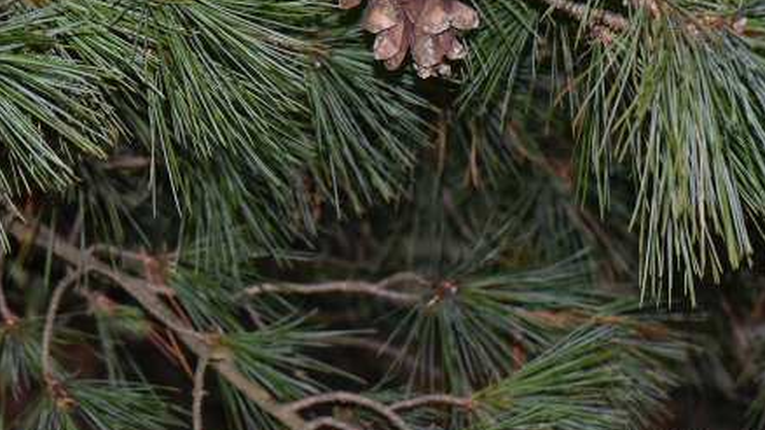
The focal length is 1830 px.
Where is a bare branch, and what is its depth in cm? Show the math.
Pixel: (336, 289)
Edge pixels: (243, 291), (420, 296)
Apparent size = sqrt((420 - 243)^2 + (296 - 291)^2) = 177 px
Actual size: about 8.6 cm
Depth = focal length * actual size / apparent size = 1830 * 8.6 / 177 = 88.9 cm
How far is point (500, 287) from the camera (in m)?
0.92
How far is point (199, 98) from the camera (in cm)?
69.9
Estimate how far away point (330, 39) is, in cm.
76.0
